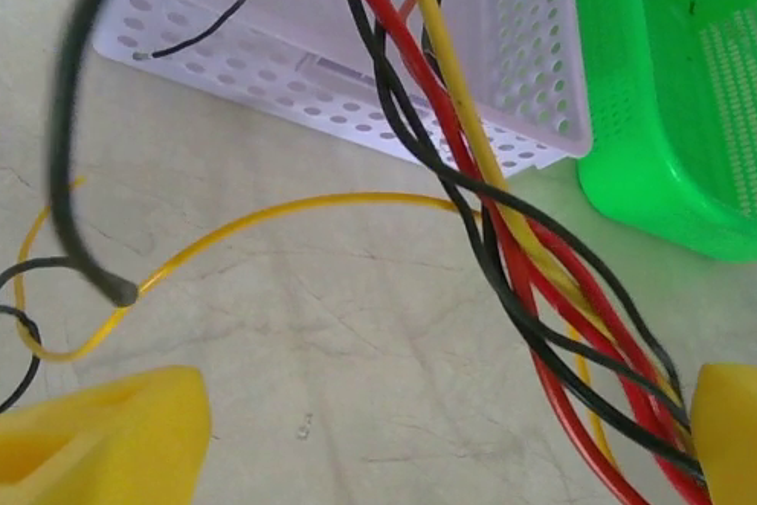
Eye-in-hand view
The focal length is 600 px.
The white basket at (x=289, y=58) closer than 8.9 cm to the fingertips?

No

